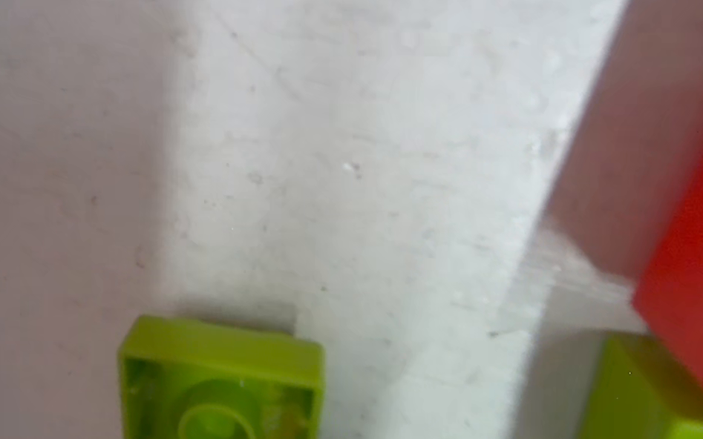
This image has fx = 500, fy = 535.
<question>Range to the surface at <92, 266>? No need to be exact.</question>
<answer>9 centimeters</answer>
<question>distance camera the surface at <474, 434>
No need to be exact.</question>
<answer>10 centimeters</answer>
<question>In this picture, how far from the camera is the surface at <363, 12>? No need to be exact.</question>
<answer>7 centimeters</answer>
